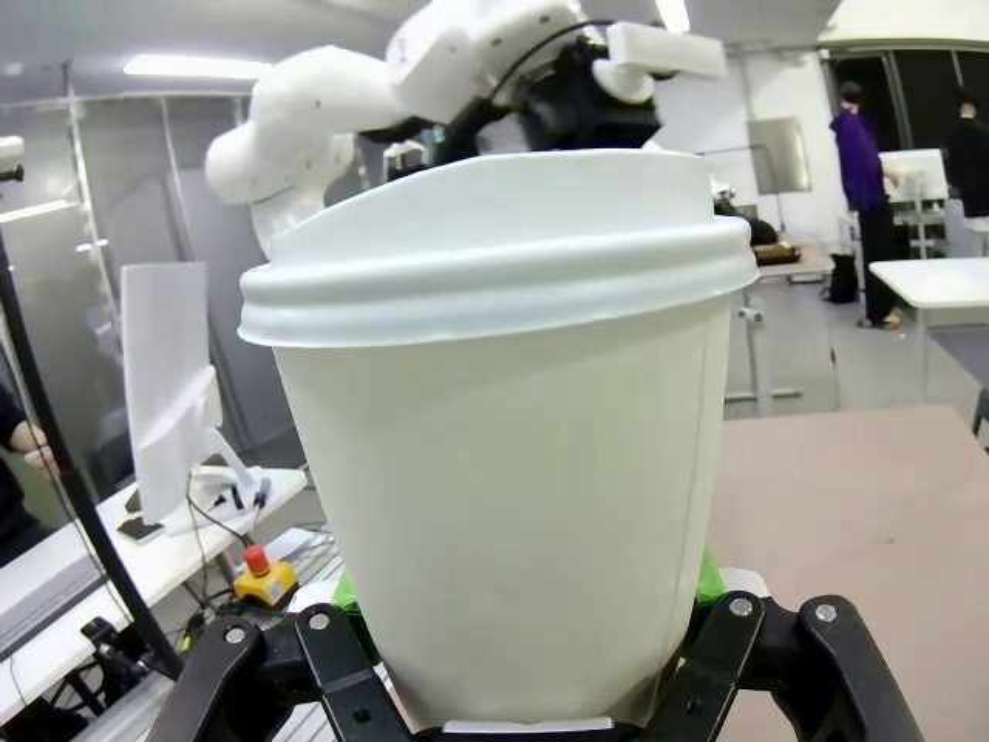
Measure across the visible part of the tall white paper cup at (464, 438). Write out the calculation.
True size: about 6.1 cm
Edge pixels: (303, 441), (717, 435)
Apparent size = sqrt((717 - 303)^2 + (441 - 435)^2) = 414 px
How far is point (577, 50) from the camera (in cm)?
30.1
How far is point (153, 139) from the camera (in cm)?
263.1
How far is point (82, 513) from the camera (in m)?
0.43
